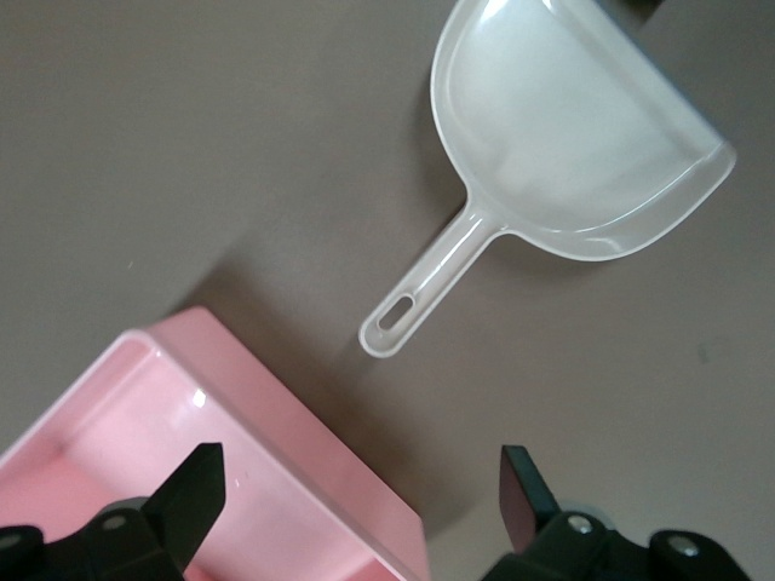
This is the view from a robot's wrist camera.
Question: The pan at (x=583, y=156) is to the right of the end effector, true? Answer yes or no.
Answer: yes

Question: For alignment with the pan, how much vertical motion in the tool frame does the gripper need? Give it in m. Leave out the unit. Positive means up.
Answer: +0.153

Question: How far forward until the jaws are level with the pan? Give it in m. Leave out the unit.
Answer: 0.218

